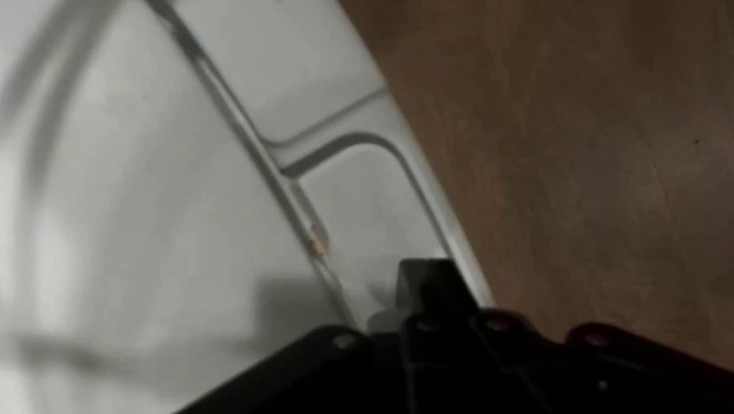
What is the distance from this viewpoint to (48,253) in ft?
0.547

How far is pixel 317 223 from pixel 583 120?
2.481ft

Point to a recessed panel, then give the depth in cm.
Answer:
[369, 202], 18.4 cm

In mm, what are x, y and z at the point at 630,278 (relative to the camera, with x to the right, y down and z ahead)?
(372, 103, 882)

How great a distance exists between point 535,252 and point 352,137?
72.2 centimetres

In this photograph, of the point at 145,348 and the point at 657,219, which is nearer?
the point at 145,348

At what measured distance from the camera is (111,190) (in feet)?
0.554

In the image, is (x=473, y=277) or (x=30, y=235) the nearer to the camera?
(x=30, y=235)

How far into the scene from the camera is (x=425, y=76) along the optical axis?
822 millimetres

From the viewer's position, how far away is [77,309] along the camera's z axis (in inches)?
6.65

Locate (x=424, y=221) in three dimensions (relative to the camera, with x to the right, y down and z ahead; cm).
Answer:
(1.8, 0.5, 18.8)

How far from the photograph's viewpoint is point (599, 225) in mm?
871

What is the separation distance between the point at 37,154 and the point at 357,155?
92 mm

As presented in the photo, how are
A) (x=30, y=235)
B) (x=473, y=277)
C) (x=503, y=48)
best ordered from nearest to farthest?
1. (x=30, y=235)
2. (x=473, y=277)
3. (x=503, y=48)

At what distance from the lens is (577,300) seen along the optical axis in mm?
873

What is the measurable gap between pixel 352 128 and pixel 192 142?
1.86 inches

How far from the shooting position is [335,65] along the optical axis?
0.182m

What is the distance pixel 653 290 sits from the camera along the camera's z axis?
34.99 inches
